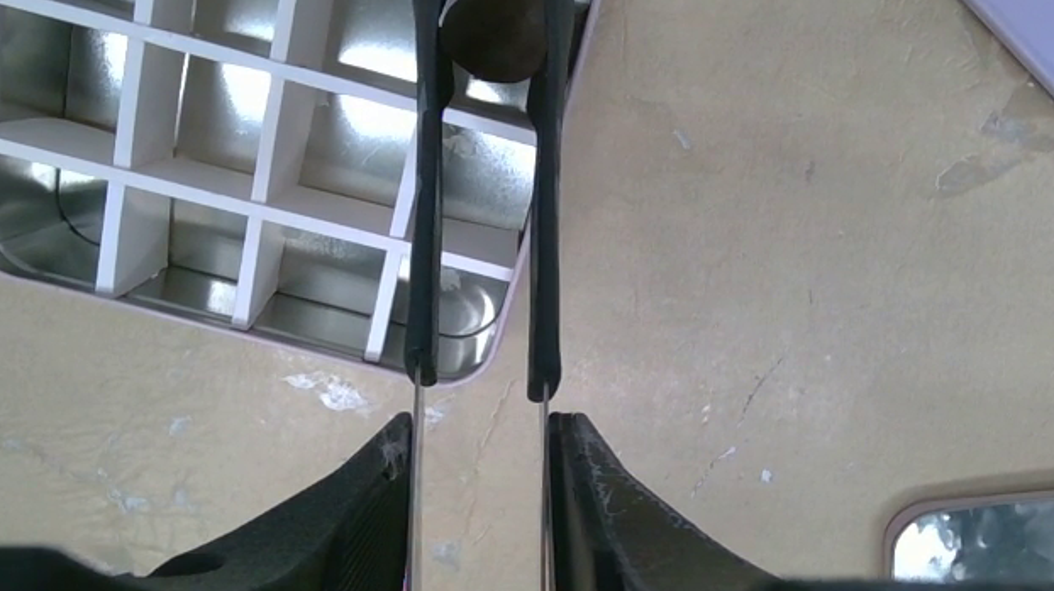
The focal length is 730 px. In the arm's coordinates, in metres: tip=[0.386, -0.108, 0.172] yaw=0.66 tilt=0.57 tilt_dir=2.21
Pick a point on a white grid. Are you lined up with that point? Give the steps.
White grid: at (127, 158)
Where the gripper would land: (507, 299)
Gap right in the image ≈ -0.122 m
Gap up in the image ≈ 0.047 m
Image right, in the arm's axes = (cos(yaw), sin(yaw)) = (cos(0.66), sin(0.66)) = (0.790, 0.613)
Image up, in the arm's axes = (-sin(yaw), cos(yaw)) = (-0.613, 0.790)
Move = gap right · image right + gap up · image up = -0.122 · (0.790, 0.613) + 0.047 · (-0.613, 0.790) = (-0.125, -0.038) m
New position = tip + move = (0.386, -0.108) + (-0.125, -0.038) = (0.261, -0.146) m
Length of the move = √((-0.125)² + (-0.038)²) = 0.131 m
Lined up (within 0.02 m)? 0.131 ≥ 0.02, so no
